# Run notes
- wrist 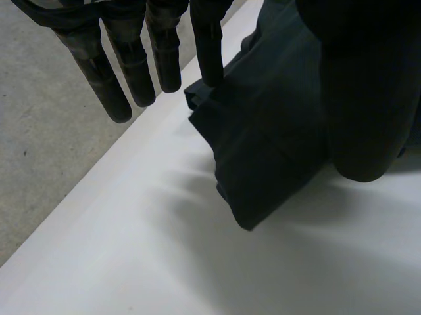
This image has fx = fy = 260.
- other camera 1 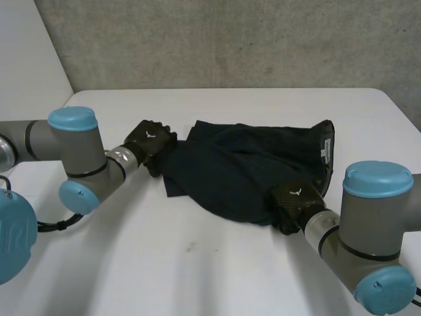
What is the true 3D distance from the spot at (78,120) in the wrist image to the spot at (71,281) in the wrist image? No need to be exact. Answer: 30cm.
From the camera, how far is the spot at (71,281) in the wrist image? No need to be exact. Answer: 31cm.
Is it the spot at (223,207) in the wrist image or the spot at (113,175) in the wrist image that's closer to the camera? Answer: The spot at (223,207) in the wrist image.
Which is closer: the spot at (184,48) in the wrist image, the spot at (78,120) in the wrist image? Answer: The spot at (78,120) in the wrist image.
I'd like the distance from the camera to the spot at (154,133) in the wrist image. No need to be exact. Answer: 46cm.
